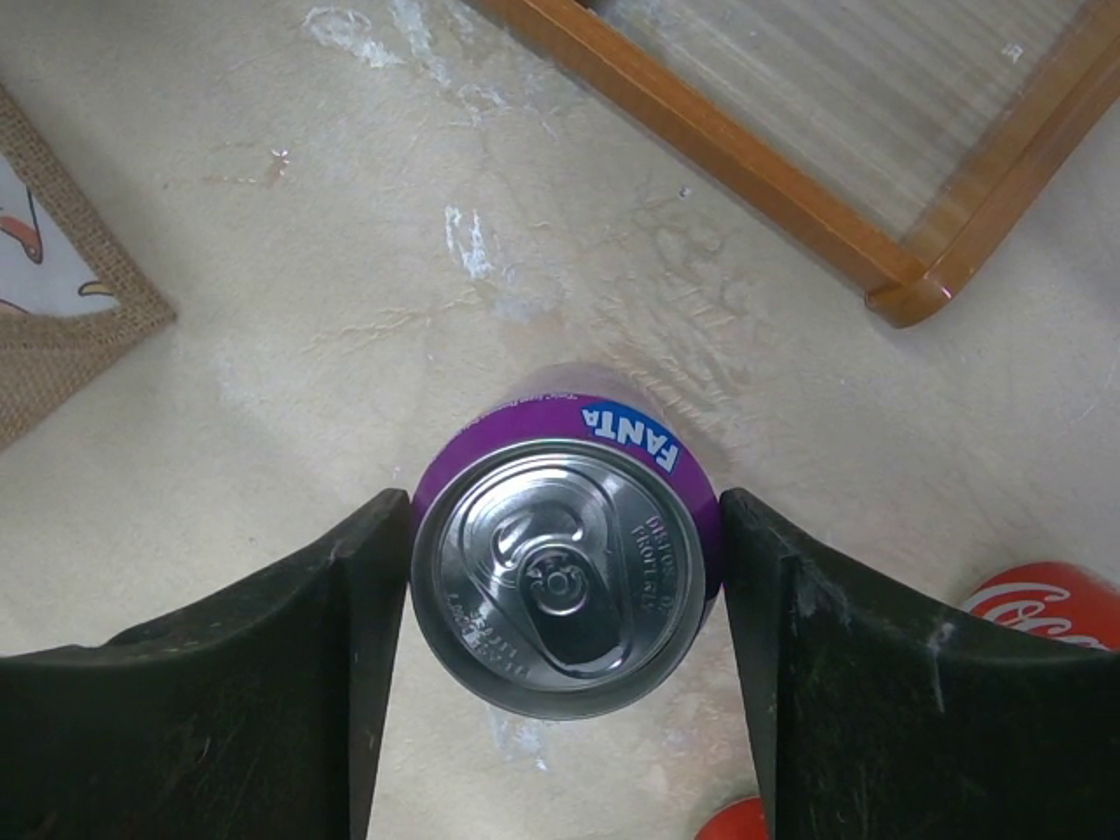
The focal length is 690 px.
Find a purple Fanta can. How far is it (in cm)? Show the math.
Pixel: (566, 559)
Edges: (436, 652), (691, 456)
Apparent span = √((691 − 436)² + (652 − 456)²) = 322 px
Physical span ≈ 6.0 cm
Depth = focal length × physical span / apparent span = 690 × 6.0 / 322 = 12.9 cm
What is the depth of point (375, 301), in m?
0.23
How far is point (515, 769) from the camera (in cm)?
25.9
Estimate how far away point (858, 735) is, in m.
0.07
